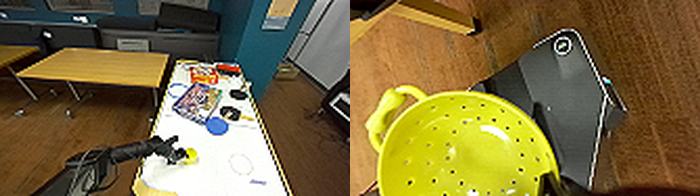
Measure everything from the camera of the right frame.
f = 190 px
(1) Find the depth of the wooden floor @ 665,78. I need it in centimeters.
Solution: Close to 68 centimeters.
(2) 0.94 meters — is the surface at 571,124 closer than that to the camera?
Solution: yes
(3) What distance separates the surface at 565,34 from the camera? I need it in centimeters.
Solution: I'd estimate 57 centimeters.
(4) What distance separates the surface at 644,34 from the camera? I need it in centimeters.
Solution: Approximately 70 centimeters.
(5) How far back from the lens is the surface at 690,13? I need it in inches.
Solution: It's 25 inches away.
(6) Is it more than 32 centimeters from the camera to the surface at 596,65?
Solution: yes
